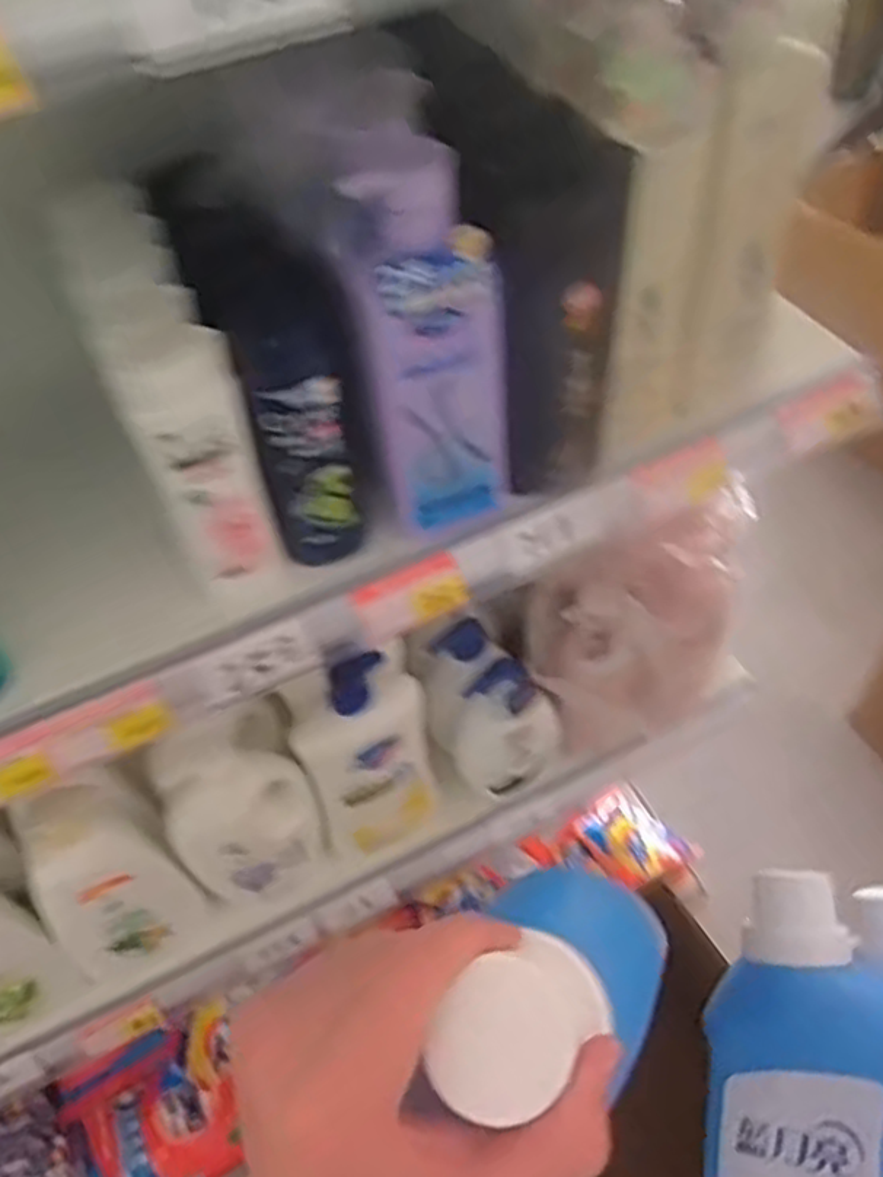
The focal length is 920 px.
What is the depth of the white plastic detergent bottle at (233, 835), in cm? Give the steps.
Edges: (164, 824), (321, 824)
True size ≈ 13.8 cm
Apparent size = 321 − 164 = 157 px
Depth = focal length × true size ÷ apparent size = 920 × 13.8 ÷ 157 = 80.9 cm
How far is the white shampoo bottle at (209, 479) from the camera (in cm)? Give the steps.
Edges: (160, 335), (252, 600)
True size ≈ 15.5 cm
Apparent size = √((252 − 160)² + (600 − 335)²) = 281 px
Depth = focal length × true size ÷ apparent size = 920 × 15.5 ÷ 281 = 50.7 cm
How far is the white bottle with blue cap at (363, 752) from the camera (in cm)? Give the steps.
Edges: (331, 664), (407, 838)
True size ≈ 17.0 cm
Apparent size = √((407 − 331)² + (838 − 664)²) = 190 px
Depth = focal length × true size ÷ apparent size = 920 × 17.0 ÷ 190 = 82.3 cm
